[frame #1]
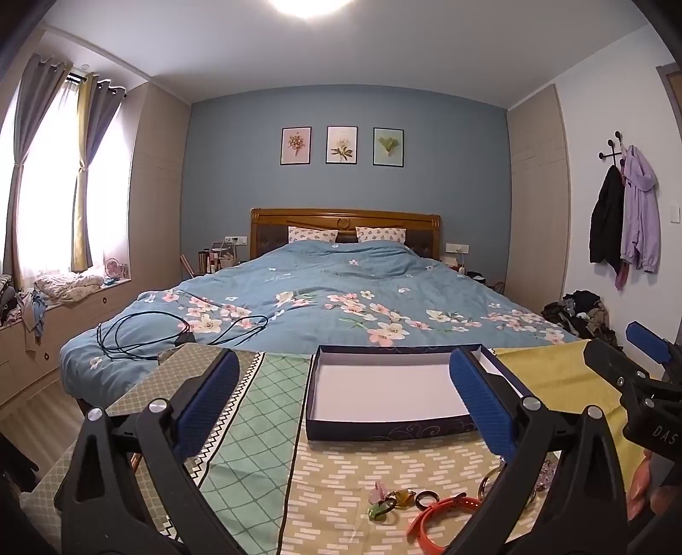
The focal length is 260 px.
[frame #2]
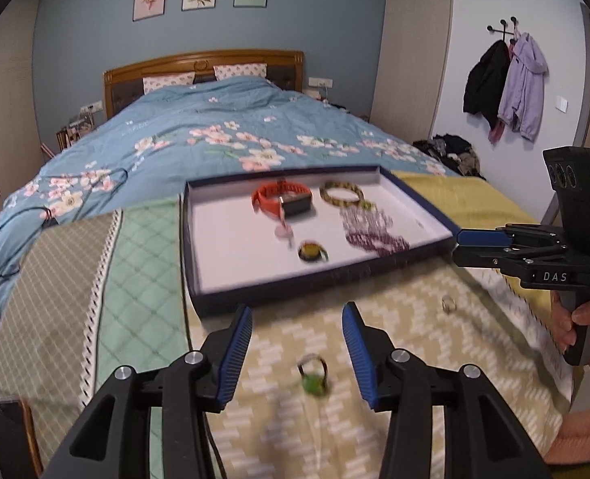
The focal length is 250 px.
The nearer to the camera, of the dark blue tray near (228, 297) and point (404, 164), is the dark blue tray near (228, 297).
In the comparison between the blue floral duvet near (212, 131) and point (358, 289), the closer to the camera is point (358, 289).
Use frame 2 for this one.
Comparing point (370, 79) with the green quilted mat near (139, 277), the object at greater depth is point (370, 79).
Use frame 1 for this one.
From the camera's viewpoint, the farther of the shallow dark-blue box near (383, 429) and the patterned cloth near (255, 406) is the patterned cloth.
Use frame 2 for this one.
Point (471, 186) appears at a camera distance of 46 cm.
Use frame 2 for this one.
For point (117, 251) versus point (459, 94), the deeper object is point (459, 94).
